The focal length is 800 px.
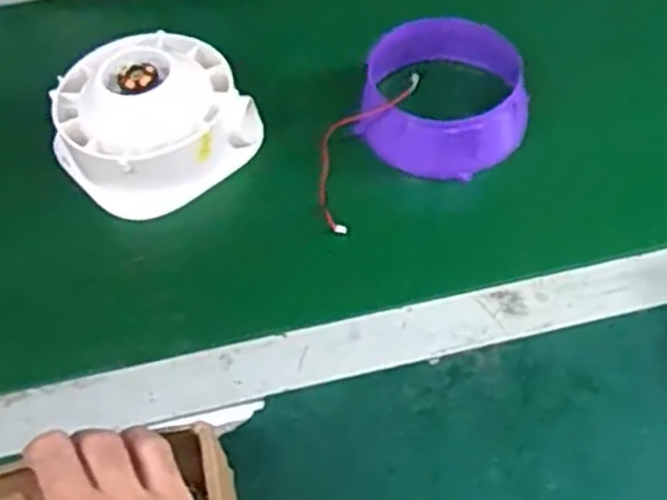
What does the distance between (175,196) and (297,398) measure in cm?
18.5

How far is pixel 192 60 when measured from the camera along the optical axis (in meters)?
0.609

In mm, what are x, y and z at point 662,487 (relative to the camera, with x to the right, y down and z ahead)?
(180, 129, 431)

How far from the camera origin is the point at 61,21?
0.747 metres

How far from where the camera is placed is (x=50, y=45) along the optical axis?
0.747 meters

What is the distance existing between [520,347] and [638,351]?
71mm

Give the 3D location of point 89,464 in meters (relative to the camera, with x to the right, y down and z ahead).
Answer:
(-0.103, 0.091, 0.356)

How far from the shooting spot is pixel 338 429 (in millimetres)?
471

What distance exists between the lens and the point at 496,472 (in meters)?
0.444

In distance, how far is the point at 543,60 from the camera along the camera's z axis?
86.8cm

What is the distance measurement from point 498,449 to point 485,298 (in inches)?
4.07

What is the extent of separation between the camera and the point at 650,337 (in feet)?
1.576

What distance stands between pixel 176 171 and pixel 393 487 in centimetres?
26.2

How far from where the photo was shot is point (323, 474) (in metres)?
0.457

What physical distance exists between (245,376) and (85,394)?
0.094 metres

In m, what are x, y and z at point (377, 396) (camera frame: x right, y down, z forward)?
(0.028, 0.086, 0.478)

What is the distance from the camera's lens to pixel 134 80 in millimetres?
574

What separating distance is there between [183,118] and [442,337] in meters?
0.237
